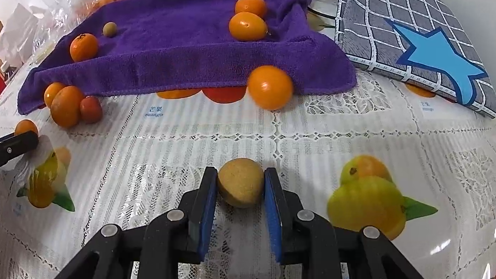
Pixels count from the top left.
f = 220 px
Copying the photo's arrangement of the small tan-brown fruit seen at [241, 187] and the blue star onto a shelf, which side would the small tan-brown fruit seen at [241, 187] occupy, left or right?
Left
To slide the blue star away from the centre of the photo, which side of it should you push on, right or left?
Left
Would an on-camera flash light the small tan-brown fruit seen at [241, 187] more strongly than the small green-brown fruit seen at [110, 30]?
Yes
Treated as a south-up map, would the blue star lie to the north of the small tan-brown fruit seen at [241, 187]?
No
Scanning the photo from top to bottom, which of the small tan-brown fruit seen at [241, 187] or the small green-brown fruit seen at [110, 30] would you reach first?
The small green-brown fruit
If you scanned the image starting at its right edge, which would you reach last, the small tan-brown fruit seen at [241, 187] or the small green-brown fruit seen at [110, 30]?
The small green-brown fruit
